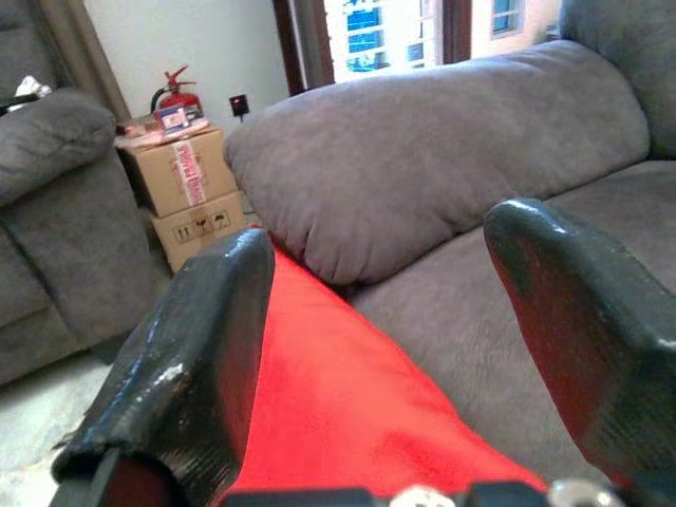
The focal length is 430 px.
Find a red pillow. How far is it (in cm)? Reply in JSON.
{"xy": [349, 414], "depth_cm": 26.3}
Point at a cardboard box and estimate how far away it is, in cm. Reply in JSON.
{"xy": [186, 231], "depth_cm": 114.2}
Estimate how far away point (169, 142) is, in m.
1.05
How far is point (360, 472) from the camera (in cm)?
24.4
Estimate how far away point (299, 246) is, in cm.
40.6
